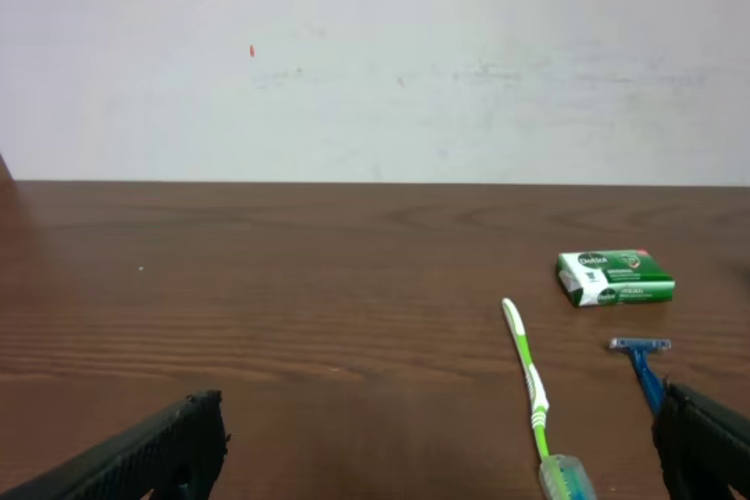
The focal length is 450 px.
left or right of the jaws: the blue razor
right
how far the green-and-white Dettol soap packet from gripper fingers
around 32.7 cm
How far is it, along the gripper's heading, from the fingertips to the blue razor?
around 20.1 cm
